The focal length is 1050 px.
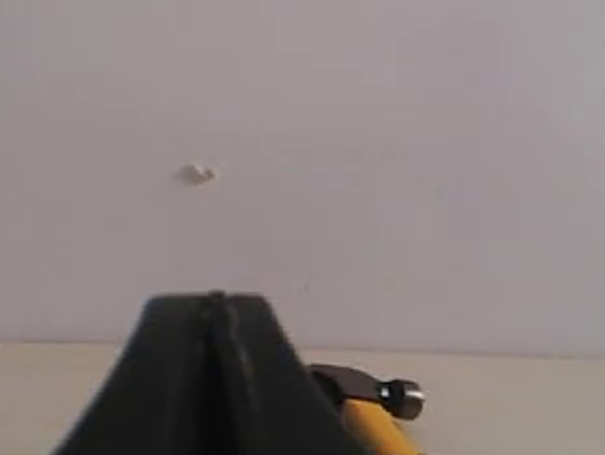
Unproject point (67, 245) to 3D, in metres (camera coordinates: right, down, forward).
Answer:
(-0.154, 0.013, 0.691)

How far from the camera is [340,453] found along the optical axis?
87 mm

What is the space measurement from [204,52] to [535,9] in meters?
0.224

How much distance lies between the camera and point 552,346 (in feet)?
2.669

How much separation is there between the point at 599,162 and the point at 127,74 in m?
0.338

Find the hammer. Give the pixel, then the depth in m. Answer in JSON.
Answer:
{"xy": [378, 423], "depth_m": 0.615}

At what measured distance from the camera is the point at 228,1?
2.155 feet

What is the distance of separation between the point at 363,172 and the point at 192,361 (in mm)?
632

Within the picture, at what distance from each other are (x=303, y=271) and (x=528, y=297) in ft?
0.555

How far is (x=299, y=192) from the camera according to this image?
28.40 inches

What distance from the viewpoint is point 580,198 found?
0.772 metres

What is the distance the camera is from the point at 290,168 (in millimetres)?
713

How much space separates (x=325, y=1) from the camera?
26.49 inches

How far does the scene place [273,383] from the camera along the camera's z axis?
9.6 centimetres

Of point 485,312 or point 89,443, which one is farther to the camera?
point 485,312

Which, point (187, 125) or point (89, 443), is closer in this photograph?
point (89, 443)

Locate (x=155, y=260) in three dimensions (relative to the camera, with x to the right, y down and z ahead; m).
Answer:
(-0.099, 0.023, 0.712)

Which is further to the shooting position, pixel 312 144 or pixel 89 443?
pixel 312 144
